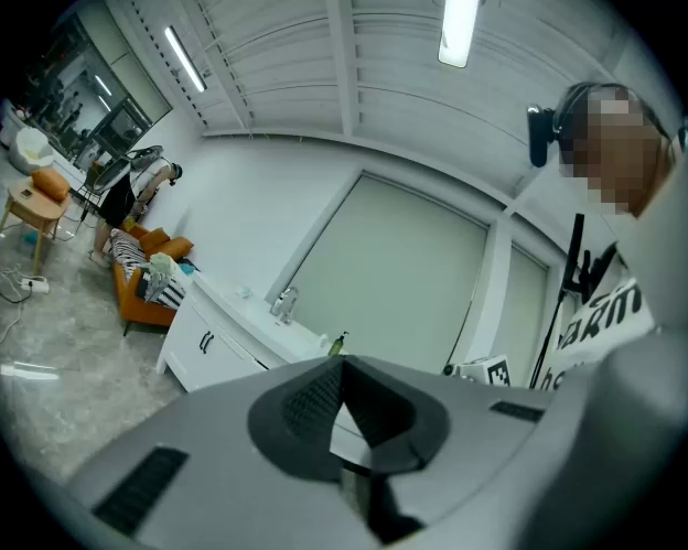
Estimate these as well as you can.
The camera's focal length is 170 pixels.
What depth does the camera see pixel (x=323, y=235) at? 1.60 m
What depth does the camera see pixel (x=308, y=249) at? 1.54 m
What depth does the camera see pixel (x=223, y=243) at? 1.47 m
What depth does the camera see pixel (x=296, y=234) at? 1.41 m
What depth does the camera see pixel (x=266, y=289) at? 1.27 m
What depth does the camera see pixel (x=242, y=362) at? 0.67 m
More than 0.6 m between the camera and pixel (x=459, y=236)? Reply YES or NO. YES
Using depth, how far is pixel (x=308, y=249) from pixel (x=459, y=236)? 1.53 m
